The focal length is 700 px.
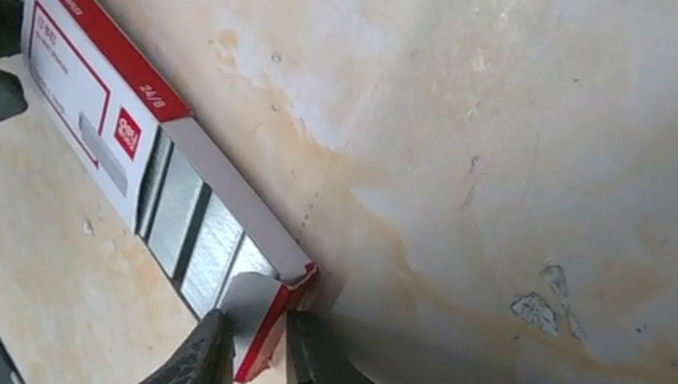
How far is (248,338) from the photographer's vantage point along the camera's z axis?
149mm

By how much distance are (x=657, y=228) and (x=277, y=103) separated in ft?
0.248

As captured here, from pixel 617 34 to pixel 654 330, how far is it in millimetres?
38

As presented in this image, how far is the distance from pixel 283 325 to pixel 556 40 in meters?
0.085

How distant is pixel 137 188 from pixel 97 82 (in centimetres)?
2.9

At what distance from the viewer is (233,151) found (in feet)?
0.509

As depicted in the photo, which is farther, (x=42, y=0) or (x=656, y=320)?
(x=42, y=0)

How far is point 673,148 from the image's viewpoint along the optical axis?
8.6cm

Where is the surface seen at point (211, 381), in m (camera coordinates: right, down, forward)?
(-0.019, 0.028, 0.101)

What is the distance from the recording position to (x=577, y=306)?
0.101m

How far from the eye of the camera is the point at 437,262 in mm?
118

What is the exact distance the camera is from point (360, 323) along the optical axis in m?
0.137

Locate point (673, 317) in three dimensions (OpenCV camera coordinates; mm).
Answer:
(42, 16, 91)

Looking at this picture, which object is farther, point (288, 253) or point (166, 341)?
point (166, 341)

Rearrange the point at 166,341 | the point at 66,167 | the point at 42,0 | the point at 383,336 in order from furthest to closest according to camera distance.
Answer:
the point at 66,167
the point at 166,341
the point at 42,0
the point at 383,336

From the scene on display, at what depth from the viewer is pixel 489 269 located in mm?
111

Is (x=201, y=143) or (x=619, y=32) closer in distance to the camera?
(x=619, y=32)

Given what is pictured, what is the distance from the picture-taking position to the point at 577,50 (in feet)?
0.303

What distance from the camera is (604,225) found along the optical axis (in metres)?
0.095

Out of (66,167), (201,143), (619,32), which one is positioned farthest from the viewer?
(66,167)

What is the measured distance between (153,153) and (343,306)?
5.9 centimetres

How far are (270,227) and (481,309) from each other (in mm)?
51

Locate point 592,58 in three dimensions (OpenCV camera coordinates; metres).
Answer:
(0.032, -0.017, 0.091)
